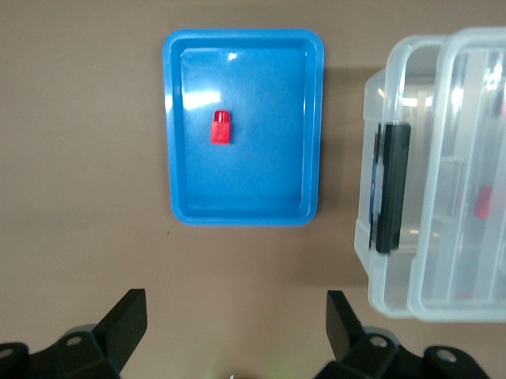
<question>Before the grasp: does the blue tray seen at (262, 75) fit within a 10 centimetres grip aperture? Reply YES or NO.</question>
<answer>NO</answer>
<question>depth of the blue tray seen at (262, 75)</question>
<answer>Roughly 52.6 centimetres</answer>
